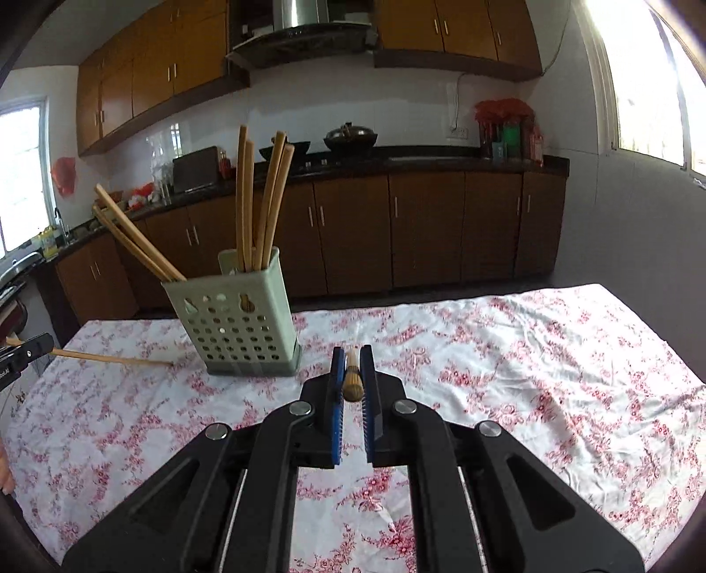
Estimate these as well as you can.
How far off is the surface at x=234, y=418 from whoever took this picture? Round it. Write numbers in words.
Twenty-six centimetres.
Which is more close to camera, the surface at x=573, y=249 or the surface at x=234, y=275?
The surface at x=234, y=275.
Range to the surface at x=332, y=253? Round it. Write numbers in words.
One hundred forty-nine centimetres.
Tell me the distance between the camera and the surface at x=359, y=262. Round it. Write numbers in words.
One hundred fifty-two centimetres.
